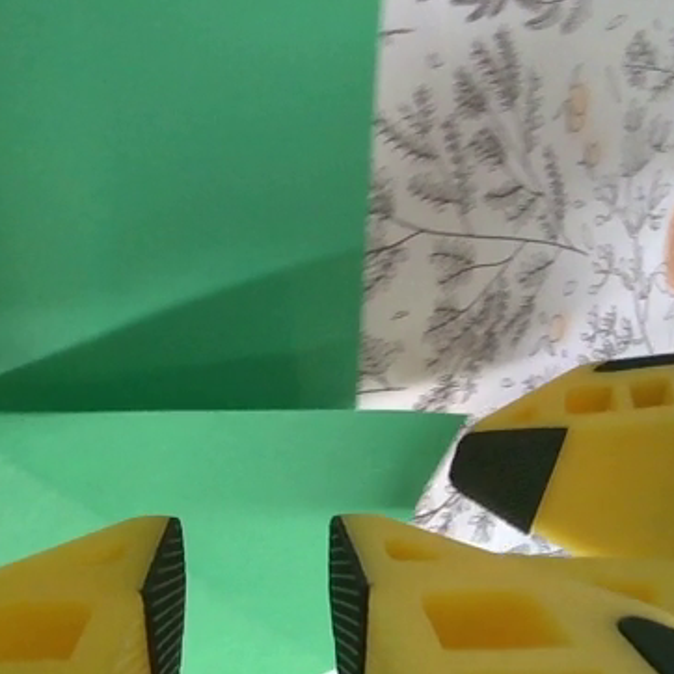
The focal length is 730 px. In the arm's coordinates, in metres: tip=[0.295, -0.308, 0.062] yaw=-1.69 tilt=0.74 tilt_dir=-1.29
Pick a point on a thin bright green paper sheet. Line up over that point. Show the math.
Thin bright green paper sheet: pixel (131, 17)
Spot straight below the gripper: (90, 441)
Error right in the picture ≈ 0.011 m
Error up in the picture ≈ 0.072 m
Picture right, in the arm's axes = (cos(yaw), sin(yaw)) = (cos(-1.69), sin(-1.69)) = (-0.119, -0.993)
Picture up, in the arm's axes = (-sin(yaw), cos(yaw)) = (0.993, -0.119)
Move = error right × picture right + error up × picture up = 0.011 × (-0.119, -0.993) + 0.072 × (0.993, -0.119) = (0.070, -0.019) m
Goal = tip + move = (0.295, -0.308) + (0.070, -0.019) = (0.365, -0.327) m
Distance to move = √(0.070² + (-0.019)²) = 0.073 m
Lined up already (within 0.02 m)? 0.073 ≥ 0.02, so no
